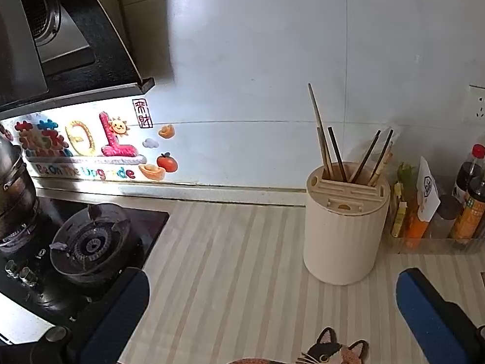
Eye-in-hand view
1. Tell me the width of the cream cylindrical utensil holder in the real world.
A. 0.07 meters
B. 0.13 meters
B.
2. How far away does the wooden chopstick @ (359, 171) sit from the point where this was shot?
A. 0.25 meters
B. 0.51 meters
B.
3. I'd like to know the distance between the wooden chopstick @ (359, 171) and the cream cylindrical utensil holder @ (346, 215).
A. 0.11 meters
B. 0.06 meters
C. 0.20 meters
A.
